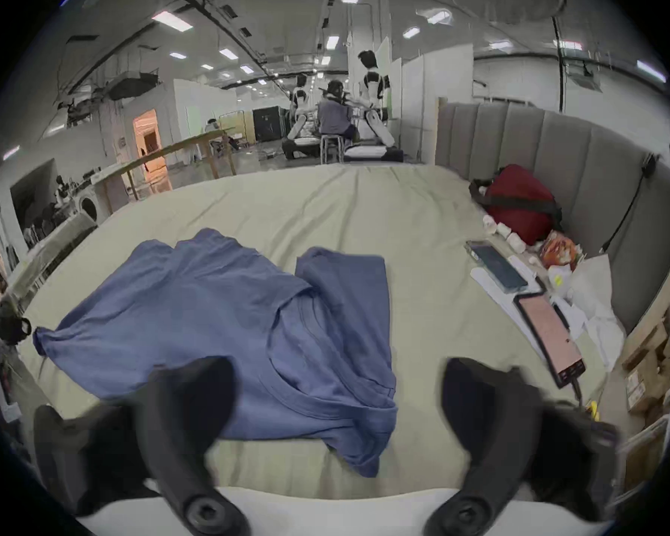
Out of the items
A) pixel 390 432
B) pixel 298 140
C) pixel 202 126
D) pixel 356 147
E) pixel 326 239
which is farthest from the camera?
pixel 202 126

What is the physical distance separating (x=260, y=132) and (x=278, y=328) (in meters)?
8.153

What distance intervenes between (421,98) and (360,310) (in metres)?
3.554

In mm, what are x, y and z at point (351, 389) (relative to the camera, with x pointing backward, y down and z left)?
(-175, 112, -15)

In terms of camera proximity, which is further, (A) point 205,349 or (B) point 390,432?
(A) point 205,349

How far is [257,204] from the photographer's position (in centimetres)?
58.1

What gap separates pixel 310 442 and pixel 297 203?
0.533 meters

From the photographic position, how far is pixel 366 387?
0.570 ft

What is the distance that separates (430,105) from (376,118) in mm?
1051

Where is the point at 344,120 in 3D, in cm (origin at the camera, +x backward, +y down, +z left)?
(-242.4, -199.4, -11.7)

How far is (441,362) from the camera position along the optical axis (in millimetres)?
205

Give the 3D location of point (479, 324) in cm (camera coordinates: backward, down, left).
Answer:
(-23.7, 7.7, -19.3)

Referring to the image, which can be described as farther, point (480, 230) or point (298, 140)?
point (298, 140)

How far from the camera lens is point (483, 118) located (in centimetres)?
51.7

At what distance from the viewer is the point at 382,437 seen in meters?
0.137

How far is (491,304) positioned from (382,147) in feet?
7.845

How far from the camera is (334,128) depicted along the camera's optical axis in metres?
2.469

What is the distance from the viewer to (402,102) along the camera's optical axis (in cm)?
288.3

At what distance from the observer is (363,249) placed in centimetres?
37.4

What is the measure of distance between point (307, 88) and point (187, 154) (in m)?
4.761

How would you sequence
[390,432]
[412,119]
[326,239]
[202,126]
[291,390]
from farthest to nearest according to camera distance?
[202,126], [412,119], [326,239], [291,390], [390,432]

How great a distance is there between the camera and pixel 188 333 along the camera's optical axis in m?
0.224

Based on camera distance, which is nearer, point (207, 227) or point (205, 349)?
point (205, 349)
